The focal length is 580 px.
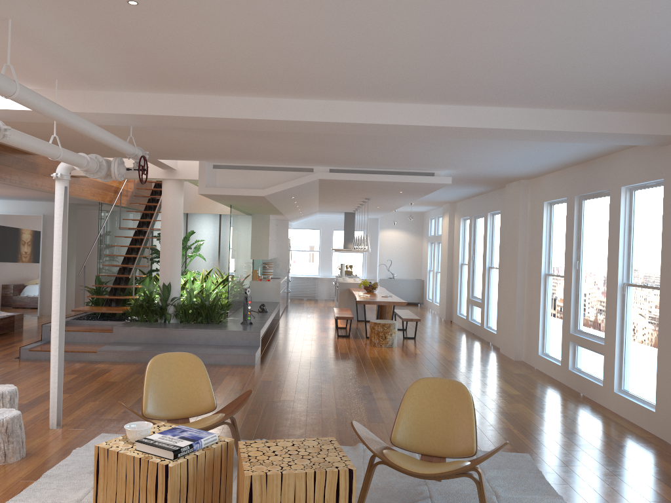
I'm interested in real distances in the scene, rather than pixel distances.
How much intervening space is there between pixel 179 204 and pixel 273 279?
4.86m

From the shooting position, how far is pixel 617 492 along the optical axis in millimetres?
3978

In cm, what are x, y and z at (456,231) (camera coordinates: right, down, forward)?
(274, -45, 1316)

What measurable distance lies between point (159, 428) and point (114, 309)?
610 cm

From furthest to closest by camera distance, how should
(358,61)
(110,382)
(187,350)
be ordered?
(187,350), (110,382), (358,61)

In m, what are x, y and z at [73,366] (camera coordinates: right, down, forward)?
(-3.30, 1.45, 7.33)

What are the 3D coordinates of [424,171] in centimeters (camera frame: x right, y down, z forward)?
(123, -111, 801)

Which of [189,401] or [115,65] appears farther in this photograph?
[189,401]

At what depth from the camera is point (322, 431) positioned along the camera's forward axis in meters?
5.06

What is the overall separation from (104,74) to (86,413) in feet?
10.1

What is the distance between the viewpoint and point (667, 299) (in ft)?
16.9

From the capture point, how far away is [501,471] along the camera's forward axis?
166 inches

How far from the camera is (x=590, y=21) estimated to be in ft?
9.65

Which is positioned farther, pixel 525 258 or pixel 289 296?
pixel 289 296

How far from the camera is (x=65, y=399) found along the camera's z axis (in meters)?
5.83

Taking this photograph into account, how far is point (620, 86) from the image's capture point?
4036 millimetres

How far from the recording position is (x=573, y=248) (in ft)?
23.3

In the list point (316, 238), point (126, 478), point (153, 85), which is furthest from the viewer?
point (316, 238)

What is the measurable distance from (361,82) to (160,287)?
586 cm

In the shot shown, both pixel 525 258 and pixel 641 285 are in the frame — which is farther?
pixel 525 258

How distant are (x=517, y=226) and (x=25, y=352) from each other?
712cm

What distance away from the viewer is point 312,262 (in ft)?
58.6

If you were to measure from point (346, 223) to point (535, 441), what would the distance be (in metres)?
10.5
